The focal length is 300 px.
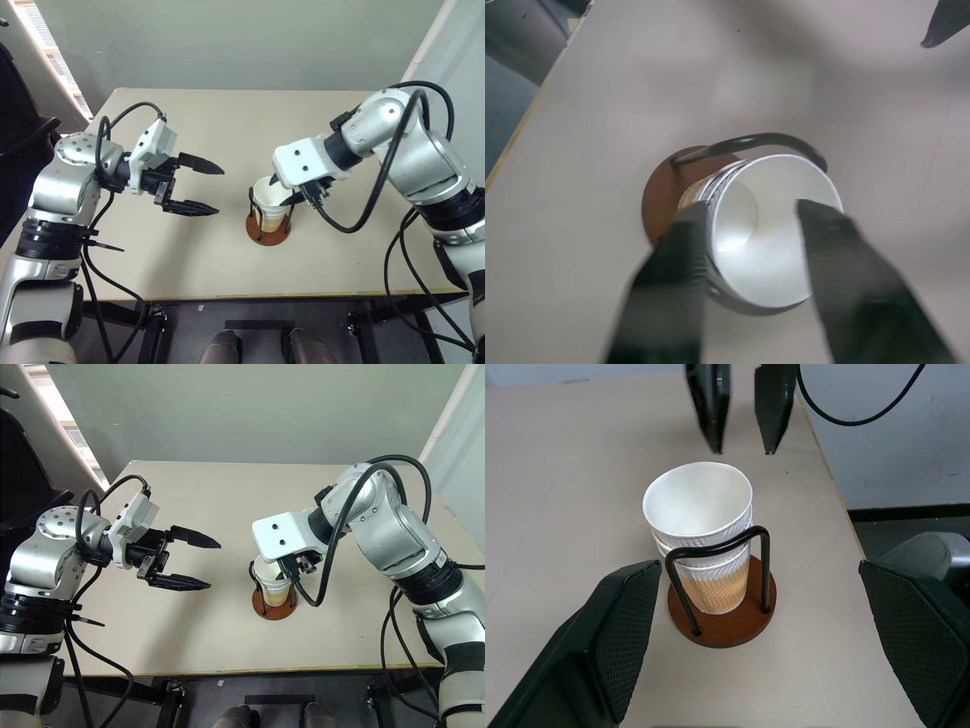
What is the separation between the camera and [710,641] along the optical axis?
25.4 cm

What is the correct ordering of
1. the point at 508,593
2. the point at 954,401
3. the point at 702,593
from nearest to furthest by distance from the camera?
the point at 702,593
the point at 508,593
the point at 954,401

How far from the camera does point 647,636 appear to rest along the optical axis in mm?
90

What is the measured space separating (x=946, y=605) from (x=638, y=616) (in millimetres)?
75

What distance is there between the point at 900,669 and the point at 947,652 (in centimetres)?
2.1

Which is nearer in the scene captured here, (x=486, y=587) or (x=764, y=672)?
(x=764, y=672)

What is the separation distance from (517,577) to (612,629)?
32.2cm

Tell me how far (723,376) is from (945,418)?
3.407ft

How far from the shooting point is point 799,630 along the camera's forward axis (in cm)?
26.3

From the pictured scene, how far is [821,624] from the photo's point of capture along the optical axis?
26.5cm

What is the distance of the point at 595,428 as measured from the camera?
0.500 metres

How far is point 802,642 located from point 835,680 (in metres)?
0.038

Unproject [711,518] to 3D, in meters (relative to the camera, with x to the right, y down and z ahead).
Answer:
(-0.013, -0.024, 0.242)

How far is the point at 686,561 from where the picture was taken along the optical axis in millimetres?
193

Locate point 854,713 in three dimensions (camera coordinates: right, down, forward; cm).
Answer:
(9.4, 12.4, 22.0)

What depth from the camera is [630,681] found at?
0.075m

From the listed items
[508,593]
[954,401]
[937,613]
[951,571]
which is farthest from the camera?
[954,401]

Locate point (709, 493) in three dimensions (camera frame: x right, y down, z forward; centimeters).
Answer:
(-1.4, -4.2, 23.2)

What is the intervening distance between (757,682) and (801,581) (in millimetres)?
106

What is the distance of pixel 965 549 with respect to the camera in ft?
1.280

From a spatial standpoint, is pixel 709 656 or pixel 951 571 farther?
pixel 951 571

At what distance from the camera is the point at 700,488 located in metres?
0.230
